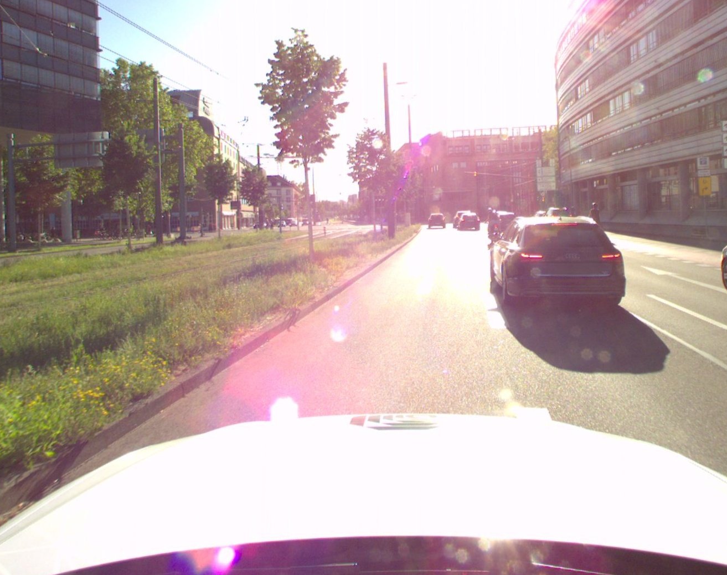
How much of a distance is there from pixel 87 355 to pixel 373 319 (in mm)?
3693

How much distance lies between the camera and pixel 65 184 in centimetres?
3620

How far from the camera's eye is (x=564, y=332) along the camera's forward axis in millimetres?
6988

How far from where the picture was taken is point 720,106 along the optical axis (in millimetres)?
28343

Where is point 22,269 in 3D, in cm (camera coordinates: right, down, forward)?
(-1151, -70, 1884)

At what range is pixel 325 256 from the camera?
57.7ft

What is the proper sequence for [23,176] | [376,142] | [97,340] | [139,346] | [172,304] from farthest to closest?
1. [23,176]
2. [376,142]
3. [172,304]
4. [97,340]
5. [139,346]

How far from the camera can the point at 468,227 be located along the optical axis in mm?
45470

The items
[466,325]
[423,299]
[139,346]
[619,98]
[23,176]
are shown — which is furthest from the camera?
[619,98]

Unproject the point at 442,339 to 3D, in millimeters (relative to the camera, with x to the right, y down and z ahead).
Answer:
(975, 593, 6660)

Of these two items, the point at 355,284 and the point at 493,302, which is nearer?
the point at 493,302

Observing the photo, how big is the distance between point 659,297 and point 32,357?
30.5ft

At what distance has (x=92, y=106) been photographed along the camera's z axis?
5162 cm

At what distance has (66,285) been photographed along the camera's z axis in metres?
15.1

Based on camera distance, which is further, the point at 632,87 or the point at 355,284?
the point at 632,87

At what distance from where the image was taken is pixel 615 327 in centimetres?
709

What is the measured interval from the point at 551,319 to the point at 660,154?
112 feet

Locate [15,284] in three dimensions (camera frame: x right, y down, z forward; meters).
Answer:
(-10.09, -0.18, 16.28)

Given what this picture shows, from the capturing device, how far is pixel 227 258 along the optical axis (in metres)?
23.8

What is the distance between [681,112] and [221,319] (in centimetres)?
3546

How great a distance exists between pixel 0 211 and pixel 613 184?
5884cm

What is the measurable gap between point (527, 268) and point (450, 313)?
53.3 inches

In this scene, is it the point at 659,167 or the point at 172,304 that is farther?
the point at 659,167
